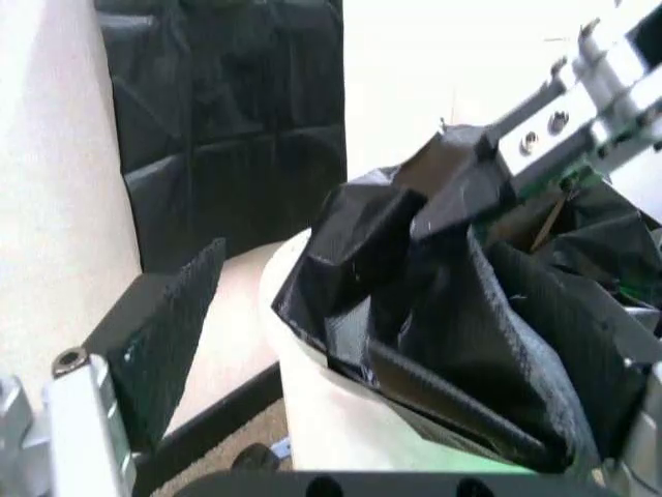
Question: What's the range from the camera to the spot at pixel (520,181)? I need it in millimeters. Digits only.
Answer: 110

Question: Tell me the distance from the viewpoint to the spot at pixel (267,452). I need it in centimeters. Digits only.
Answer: 48.6

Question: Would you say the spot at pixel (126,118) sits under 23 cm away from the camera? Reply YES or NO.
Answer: NO

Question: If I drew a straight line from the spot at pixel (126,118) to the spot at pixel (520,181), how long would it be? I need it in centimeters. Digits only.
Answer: 31.6

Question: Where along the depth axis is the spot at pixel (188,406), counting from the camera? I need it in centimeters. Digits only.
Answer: 46.2

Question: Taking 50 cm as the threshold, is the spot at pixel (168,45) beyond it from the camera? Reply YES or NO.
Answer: NO

